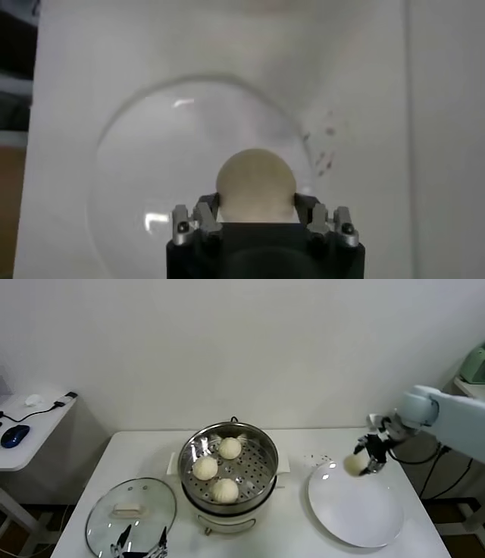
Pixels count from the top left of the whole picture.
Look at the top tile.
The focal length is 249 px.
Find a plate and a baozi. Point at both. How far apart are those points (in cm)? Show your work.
Plate: at (145, 174), depth ≈ 35.3 cm
Baozi: at (256, 184), depth ≈ 22.8 cm
Difference across the image ≈ 15.3 cm
Depth difference = 35.3 - 22.8 = 12.5 cm
Distance = sqrt(difference across the image^2 + depth difference^2) = sqrt(15.3^2 + 12.5^2) = 19.8 cm
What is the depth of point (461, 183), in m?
0.373
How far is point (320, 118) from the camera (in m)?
0.405
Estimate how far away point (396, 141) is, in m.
0.423
